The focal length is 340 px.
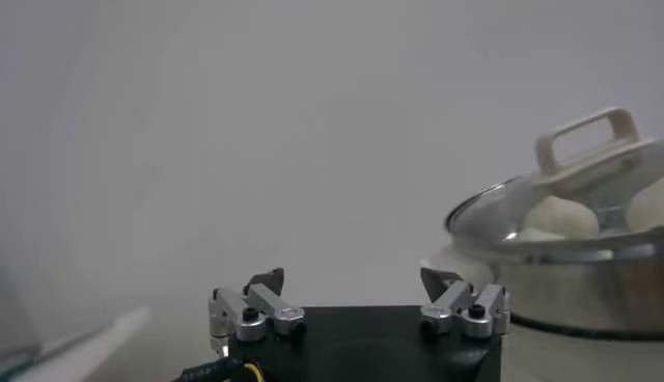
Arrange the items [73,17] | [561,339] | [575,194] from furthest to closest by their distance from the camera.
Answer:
[73,17] > [575,194] > [561,339]

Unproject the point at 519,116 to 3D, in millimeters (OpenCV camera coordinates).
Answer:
(352, -150, 640)

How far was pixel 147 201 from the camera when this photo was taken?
639 millimetres

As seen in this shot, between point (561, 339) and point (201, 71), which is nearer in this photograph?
point (561, 339)

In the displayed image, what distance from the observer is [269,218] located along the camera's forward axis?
0.647 metres

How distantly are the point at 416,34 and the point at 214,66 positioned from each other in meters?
0.378

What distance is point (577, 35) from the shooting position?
2.071 feet

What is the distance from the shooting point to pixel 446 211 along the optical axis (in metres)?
0.651

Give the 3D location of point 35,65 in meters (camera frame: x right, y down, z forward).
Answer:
(-0.536, -0.236, 0.614)

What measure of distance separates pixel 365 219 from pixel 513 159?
30.1cm

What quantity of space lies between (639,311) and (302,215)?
50.2 centimetres

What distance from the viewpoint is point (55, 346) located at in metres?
0.503

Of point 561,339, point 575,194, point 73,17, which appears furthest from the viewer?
point 73,17

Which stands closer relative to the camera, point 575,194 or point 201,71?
point 575,194

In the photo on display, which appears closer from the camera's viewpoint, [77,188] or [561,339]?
[561,339]

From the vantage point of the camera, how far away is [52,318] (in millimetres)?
651

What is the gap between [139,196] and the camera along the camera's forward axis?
0.637 meters

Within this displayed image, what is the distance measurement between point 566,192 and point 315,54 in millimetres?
462

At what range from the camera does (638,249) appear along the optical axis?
208mm

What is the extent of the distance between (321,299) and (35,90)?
648 mm

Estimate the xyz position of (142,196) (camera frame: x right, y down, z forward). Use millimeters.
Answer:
(-355, 0, 637)

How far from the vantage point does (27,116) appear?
0.618 m

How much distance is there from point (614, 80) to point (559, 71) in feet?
0.349
